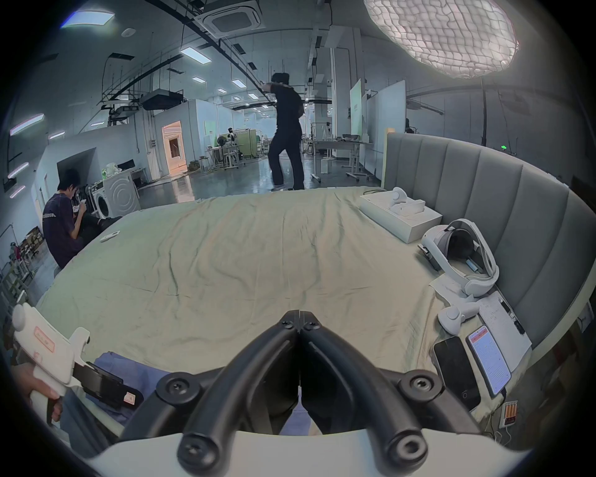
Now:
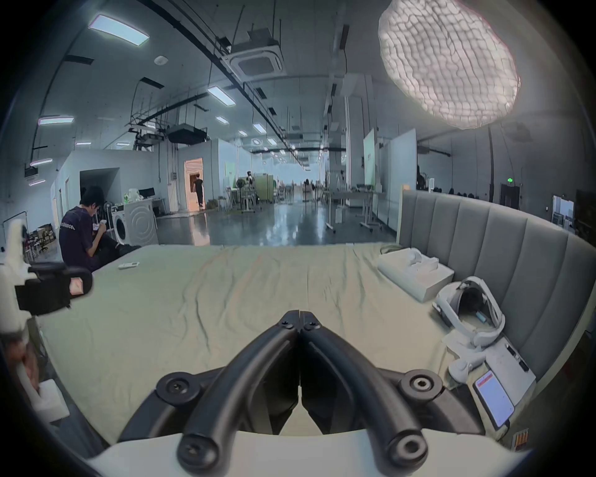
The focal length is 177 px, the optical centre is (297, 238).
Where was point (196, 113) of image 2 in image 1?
[170, 76]
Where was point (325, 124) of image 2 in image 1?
[310, 76]
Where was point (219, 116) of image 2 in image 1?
[195, 76]
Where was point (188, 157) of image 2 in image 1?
[165, 122]
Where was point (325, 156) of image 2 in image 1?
[311, 108]
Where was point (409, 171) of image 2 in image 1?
[397, 122]
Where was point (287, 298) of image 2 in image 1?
[260, 240]
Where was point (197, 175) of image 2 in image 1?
[177, 139]
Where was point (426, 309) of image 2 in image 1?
[412, 250]
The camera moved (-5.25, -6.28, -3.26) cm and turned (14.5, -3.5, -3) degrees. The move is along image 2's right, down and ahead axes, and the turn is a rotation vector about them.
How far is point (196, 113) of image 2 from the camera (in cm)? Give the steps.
In image 1: (170, 76)
Lens distortion: too large to triangulate
Estimated depth ≈ 528.6 cm
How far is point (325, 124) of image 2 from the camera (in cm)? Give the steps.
In image 1: (310, 76)
Lens distortion: too large to triangulate
Estimated depth ≈ 655.0 cm
